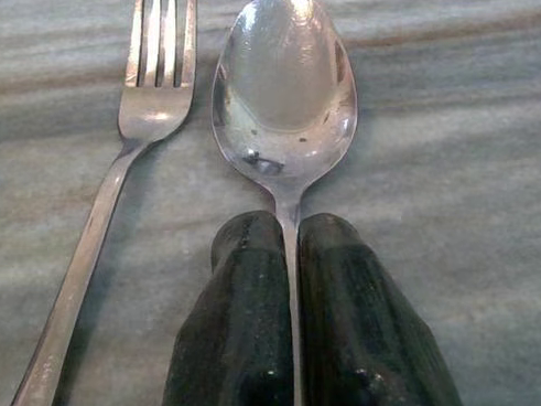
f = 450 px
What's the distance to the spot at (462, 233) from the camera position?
The depth of the spot at (462, 233) is 104 millimeters.
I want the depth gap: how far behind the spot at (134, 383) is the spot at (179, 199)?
The camera's distance to the spot at (179, 199) is greater than its distance to the spot at (134, 383) by 29 millimeters.
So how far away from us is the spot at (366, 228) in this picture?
Measured from the camera, the spot at (366, 228) is 106 millimeters away.
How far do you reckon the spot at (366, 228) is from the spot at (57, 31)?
The distance from the spot at (366, 228) to the spot at (57, 31) is 146 millimeters.
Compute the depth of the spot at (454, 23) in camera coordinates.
The z-distance from the camera to the spot at (454, 23) is 159 millimeters.
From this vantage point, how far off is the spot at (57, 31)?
Along the camera's viewing axis, the spot at (57, 31) is 174 millimeters out.
